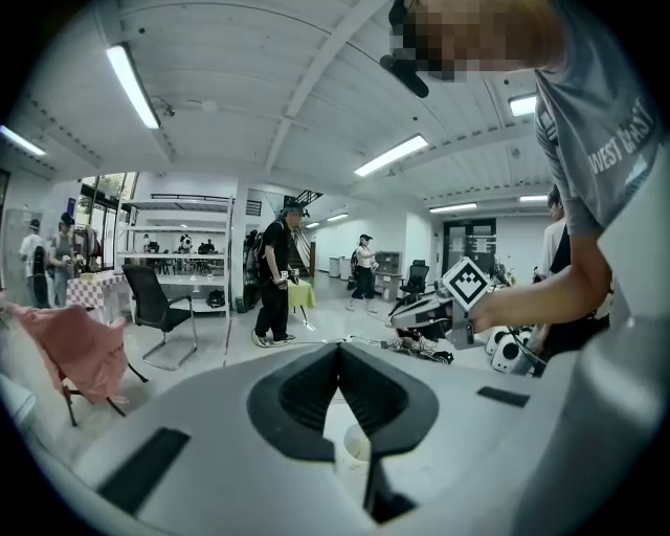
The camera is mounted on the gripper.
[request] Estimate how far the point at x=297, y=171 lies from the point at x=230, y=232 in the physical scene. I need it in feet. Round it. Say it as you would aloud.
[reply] Six feet
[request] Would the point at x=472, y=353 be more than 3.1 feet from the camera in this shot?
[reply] Yes
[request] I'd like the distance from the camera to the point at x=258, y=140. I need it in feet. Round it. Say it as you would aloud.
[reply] Six feet
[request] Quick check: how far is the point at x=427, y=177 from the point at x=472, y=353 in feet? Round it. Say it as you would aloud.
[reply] Ten feet
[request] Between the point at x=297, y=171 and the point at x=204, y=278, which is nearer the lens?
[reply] The point at x=204, y=278
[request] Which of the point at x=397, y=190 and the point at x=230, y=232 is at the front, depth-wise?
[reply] The point at x=230, y=232
